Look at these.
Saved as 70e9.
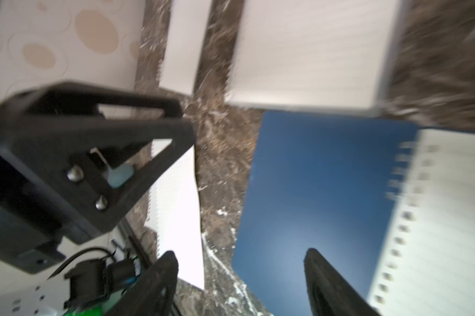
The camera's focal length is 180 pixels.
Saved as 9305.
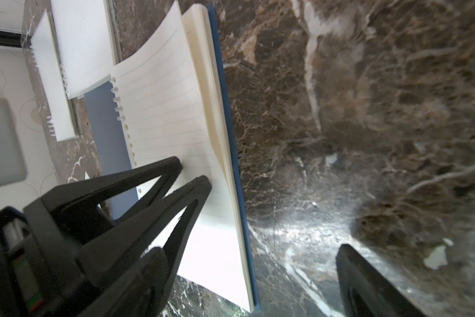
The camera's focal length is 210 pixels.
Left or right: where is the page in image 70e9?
right
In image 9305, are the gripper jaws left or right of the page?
right
